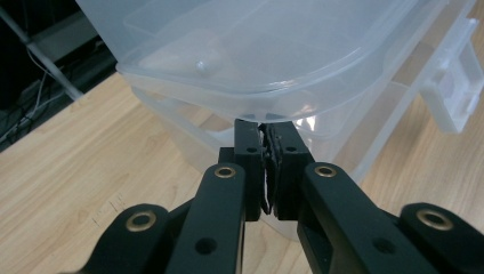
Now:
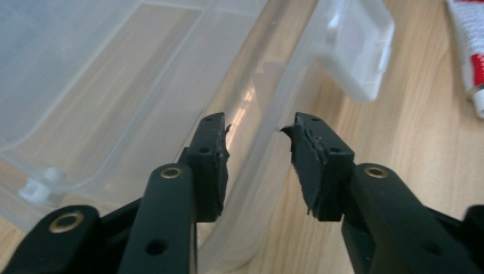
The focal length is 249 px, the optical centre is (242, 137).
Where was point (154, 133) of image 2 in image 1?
hidden
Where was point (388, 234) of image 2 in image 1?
on the gripper
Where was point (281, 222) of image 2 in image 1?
hidden
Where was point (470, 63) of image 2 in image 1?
out of view
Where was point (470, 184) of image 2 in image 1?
out of view
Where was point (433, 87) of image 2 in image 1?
out of view
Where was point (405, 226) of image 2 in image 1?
on the gripper
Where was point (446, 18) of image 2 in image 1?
out of view
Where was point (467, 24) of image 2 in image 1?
out of view
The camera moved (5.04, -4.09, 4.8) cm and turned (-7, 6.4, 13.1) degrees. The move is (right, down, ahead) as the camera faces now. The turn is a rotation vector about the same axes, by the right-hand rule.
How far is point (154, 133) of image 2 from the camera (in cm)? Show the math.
Same point in image 1: hidden, so can't triangulate
Estimated depth ≈ 23.2 cm
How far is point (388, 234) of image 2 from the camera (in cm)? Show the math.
Same point in image 1: it moves with the camera, so can't triangulate
Estimated depth ≈ 5.5 cm
